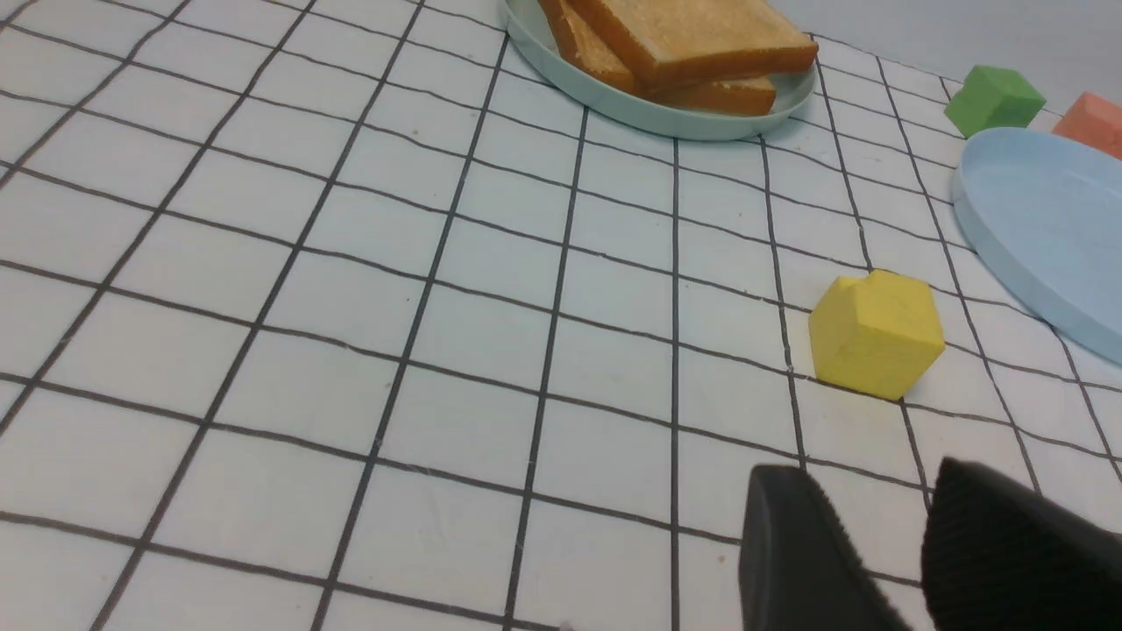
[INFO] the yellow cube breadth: 5.2 centimetres
